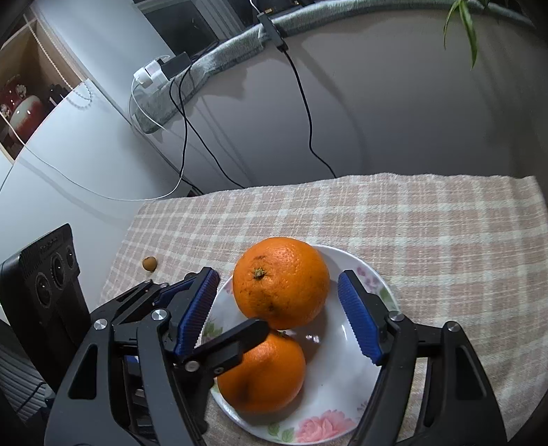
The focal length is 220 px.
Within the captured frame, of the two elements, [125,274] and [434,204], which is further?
[125,274]

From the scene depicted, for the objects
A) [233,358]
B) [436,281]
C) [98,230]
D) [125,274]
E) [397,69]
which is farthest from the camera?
[98,230]

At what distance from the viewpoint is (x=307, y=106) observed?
1.002 ft

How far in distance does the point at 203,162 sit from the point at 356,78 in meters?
0.443

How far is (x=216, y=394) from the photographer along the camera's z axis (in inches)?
5.69

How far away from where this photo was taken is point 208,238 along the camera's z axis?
1.010ft

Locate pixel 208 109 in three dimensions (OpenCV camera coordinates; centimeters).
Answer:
(-13.5, -23.1, 38.6)

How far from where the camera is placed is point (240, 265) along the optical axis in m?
0.157

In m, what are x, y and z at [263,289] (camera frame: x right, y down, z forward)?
(-0.007, 0.044, 0.137)

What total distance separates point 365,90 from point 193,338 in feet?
1.164

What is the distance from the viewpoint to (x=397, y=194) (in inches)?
8.04

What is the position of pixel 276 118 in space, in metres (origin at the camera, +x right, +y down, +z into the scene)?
(0.004, -0.193, 0.367)

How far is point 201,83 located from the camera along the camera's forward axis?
31.7 centimetres

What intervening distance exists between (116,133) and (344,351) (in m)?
0.665

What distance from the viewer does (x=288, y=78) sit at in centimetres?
28.6

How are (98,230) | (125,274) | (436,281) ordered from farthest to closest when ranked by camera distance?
(98,230) > (125,274) > (436,281)

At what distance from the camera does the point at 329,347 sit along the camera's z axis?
0.156 m

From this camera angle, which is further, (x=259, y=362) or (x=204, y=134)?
(x=204, y=134)

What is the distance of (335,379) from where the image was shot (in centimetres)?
13.5

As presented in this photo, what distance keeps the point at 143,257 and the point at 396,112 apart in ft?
1.746

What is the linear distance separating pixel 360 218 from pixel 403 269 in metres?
0.071

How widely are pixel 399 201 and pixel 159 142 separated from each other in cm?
59.7

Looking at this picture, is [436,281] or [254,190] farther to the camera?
[254,190]
